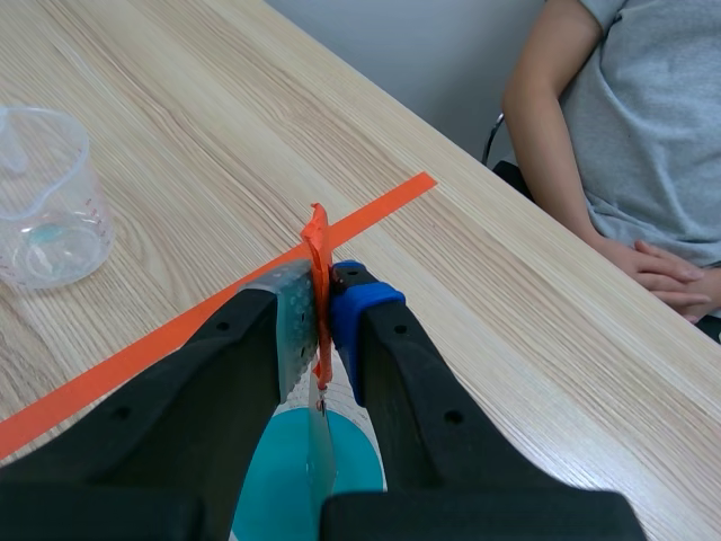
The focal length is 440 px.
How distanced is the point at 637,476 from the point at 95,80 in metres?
0.57

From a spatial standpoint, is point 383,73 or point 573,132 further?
point 383,73

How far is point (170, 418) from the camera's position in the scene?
0.07 metres

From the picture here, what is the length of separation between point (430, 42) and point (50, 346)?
0.79 m

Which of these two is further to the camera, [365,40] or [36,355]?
[365,40]

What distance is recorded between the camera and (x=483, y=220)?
0.41m

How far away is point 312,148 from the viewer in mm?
425

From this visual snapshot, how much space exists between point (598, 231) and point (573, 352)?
0.33 metres

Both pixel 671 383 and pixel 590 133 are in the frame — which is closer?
pixel 671 383

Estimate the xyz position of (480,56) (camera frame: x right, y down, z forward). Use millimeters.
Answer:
(220, -409, 848)

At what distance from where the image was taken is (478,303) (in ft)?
1.16

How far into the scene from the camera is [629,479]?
0.29m

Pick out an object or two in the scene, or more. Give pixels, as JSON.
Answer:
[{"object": "red tag", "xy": [318, 263]}]

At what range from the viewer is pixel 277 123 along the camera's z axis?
436 mm

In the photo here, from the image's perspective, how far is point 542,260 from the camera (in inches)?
15.51

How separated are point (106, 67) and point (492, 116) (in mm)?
755

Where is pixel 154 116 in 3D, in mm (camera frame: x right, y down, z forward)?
(-199, -142, 411)

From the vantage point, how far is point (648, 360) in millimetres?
352
